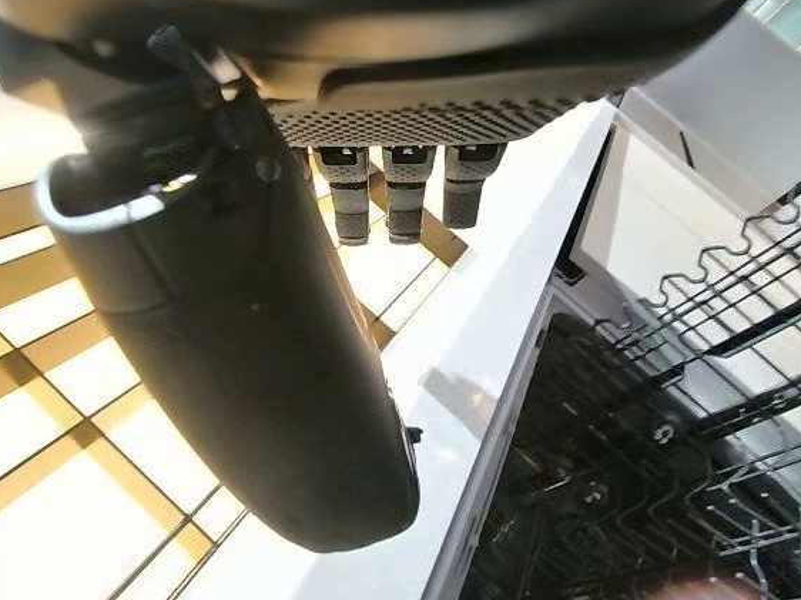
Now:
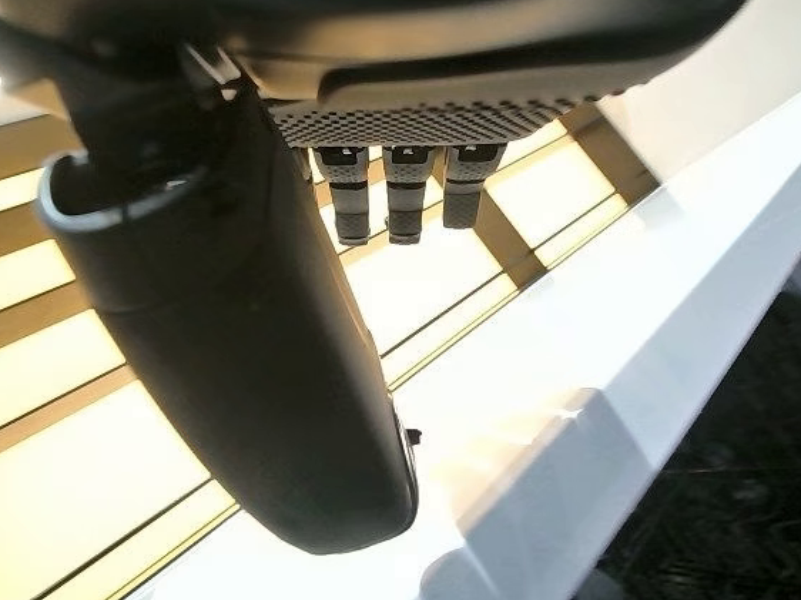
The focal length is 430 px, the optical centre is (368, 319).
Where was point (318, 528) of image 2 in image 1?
on the gripper
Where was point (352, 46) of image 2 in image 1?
on the gripper
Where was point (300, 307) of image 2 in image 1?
on the gripper
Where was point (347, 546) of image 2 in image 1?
on the gripper
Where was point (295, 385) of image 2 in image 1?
on the gripper
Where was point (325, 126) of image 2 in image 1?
on the gripper
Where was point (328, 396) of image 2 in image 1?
on the gripper
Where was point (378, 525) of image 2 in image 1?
on the gripper
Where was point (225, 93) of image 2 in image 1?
on the gripper
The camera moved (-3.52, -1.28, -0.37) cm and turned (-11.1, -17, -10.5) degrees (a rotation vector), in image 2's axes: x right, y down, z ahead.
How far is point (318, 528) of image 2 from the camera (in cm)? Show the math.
Match in image 1: it moves with the camera, so can't triangulate
Depth by eye ~ 8.4 cm
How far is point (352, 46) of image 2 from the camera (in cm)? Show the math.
Match in image 1: it moves with the camera, so can't triangulate
Depth by eye ~ 4.7 cm
